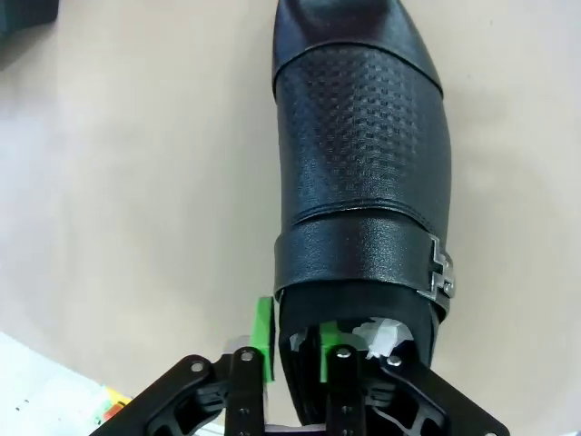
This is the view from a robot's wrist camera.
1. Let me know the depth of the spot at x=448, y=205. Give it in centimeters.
About 13.2 cm from the camera.
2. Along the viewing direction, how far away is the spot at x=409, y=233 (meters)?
Maybe 0.111 m.
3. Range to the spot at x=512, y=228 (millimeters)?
Looks like 170 mm.
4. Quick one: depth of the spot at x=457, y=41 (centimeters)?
I'd estimate 14.9 cm.
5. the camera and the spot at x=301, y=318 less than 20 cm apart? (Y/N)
Y
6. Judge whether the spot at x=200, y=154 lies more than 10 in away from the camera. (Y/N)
N
